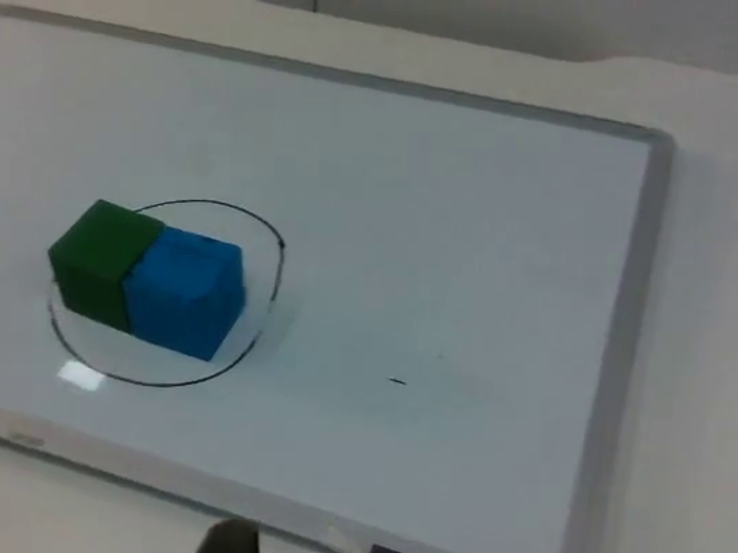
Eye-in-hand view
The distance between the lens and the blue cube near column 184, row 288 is 45 cm.
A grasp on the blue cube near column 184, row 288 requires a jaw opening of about 7 cm.
